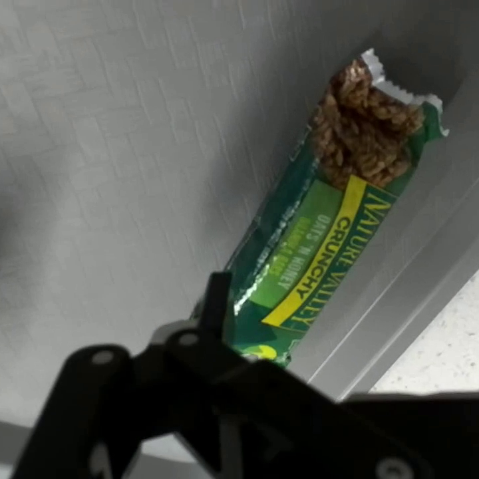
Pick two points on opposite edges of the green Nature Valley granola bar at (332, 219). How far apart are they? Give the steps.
Actual size ≈ 4.1 cm
Endpoints: (278, 182), (367, 243)
Size in the image = √((367 - 278)² + (243 - 182)²) = 108 px
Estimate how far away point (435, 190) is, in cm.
20.7
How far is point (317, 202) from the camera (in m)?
0.169
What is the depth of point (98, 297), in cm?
19.9
